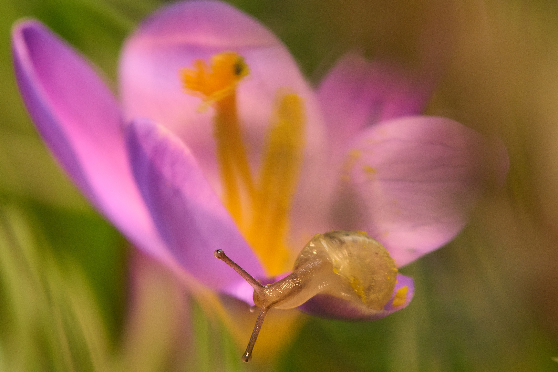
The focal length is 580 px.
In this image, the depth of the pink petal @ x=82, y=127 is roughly 6cm.
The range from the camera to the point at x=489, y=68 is 7cm.
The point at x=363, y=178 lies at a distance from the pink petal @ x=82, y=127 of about 3cm.
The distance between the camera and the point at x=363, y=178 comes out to 7cm.
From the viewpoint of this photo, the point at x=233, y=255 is 6cm away.
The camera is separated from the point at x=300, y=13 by 7cm.
